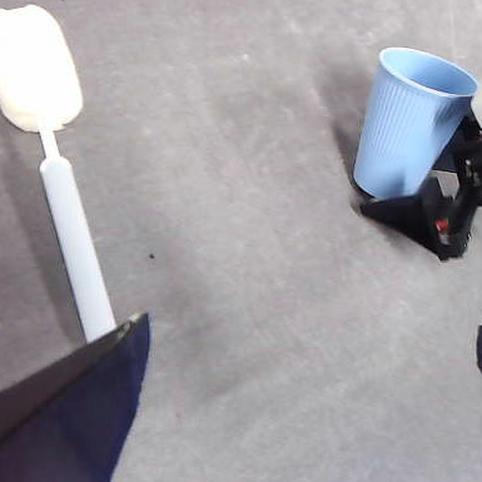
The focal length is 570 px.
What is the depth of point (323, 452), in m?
0.384
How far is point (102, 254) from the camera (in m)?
0.392
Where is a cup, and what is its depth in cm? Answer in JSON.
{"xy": [407, 123], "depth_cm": 43.0}
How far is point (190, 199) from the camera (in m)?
0.438
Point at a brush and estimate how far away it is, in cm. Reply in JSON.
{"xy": [70, 230], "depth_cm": 37.0}
